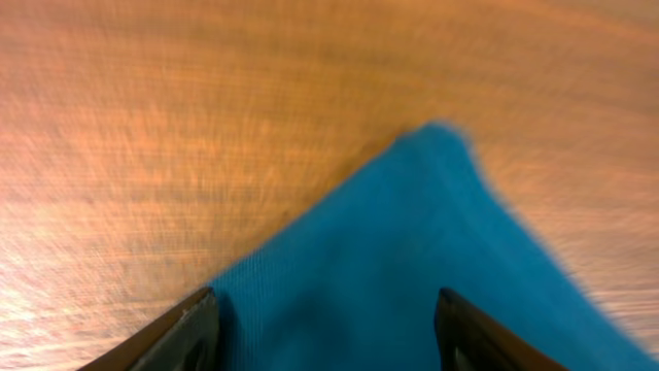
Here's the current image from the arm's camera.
The scene depth at pixel (127, 357) is 6 cm.
From the lens, pixel (243, 59) is about 15 cm away.
The estimated depth of pixel (129, 188) from the camera is 12 cm.
The photo places pixel (405, 235) at a depth of 14 cm.
Pixel (535, 234) has a depth from the camera of 16 cm.
Judging by eye, pixel (573, 253) is 16 cm from the camera.
From the lens, pixel (457, 198) is about 15 cm away.
